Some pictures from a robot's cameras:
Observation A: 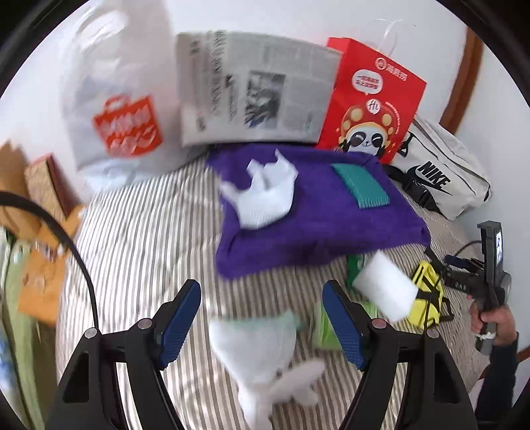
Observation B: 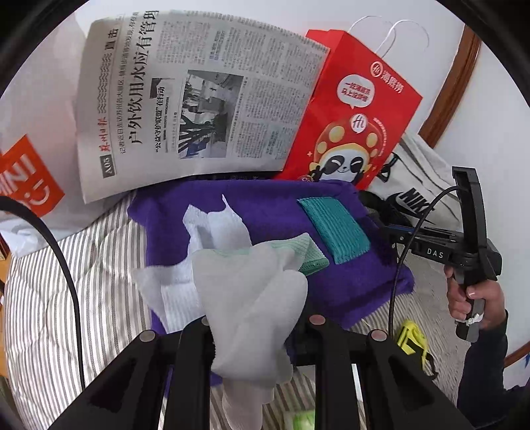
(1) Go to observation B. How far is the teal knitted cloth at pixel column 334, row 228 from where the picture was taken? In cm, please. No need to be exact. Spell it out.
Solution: twenty-eight centimetres
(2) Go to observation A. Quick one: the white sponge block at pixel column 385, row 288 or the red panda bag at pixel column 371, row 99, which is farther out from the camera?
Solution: the red panda bag
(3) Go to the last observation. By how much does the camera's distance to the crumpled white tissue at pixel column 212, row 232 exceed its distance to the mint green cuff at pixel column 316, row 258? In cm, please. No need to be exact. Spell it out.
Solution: nine centimetres
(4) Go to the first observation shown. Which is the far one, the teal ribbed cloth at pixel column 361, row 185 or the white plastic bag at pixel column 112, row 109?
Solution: the teal ribbed cloth
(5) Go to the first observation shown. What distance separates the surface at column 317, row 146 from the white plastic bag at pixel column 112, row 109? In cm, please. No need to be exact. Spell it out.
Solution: thirty-seven centimetres
